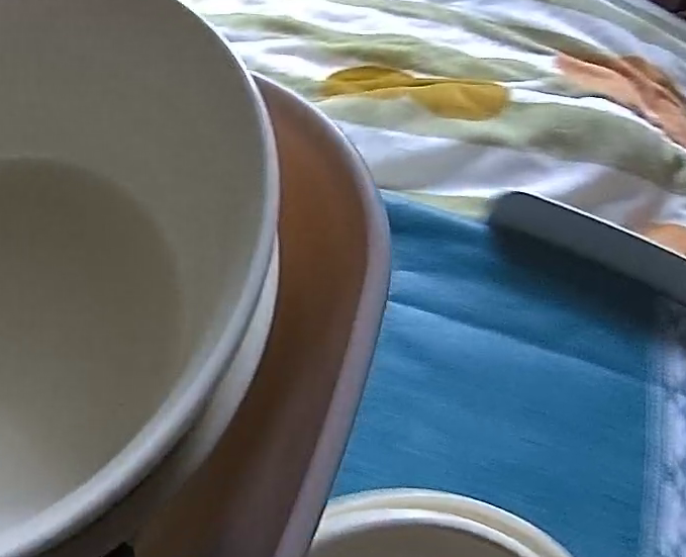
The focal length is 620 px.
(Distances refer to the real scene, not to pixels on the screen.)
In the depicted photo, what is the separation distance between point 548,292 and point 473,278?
0.153ft

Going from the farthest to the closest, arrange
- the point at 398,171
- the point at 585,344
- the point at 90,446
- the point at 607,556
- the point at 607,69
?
1. the point at 607,69
2. the point at 398,171
3. the point at 585,344
4. the point at 607,556
5. the point at 90,446

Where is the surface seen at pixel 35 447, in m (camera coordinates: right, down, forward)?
(-0.055, 0.030, 0.099)

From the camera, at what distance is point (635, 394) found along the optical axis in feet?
1.053

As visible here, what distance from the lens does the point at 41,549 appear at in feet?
0.179

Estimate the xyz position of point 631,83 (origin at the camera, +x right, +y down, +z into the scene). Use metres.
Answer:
(0.442, -0.300, 0.822)

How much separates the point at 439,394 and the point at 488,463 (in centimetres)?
4.1

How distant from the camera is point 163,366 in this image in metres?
0.106

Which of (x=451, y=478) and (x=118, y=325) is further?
(x=451, y=478)

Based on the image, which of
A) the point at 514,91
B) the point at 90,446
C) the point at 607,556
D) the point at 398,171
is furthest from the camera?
the point at 514,91

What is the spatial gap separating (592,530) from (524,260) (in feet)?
0.501

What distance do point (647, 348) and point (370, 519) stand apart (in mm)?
218

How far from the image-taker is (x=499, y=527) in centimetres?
22.6

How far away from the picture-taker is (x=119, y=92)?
110 millimetres

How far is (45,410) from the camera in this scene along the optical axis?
0.102 m

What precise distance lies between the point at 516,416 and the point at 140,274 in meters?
0.236

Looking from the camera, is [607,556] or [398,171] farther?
[398,171]

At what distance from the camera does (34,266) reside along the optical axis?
0.373ft

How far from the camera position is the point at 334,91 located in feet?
2.381

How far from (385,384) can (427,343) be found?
0.034m

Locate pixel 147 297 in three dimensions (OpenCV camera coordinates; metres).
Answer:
(-0.037, 0.003, 0.112)

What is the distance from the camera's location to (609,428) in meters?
0.306

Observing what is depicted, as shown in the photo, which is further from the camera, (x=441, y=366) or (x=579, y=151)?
(x=579, y=151)
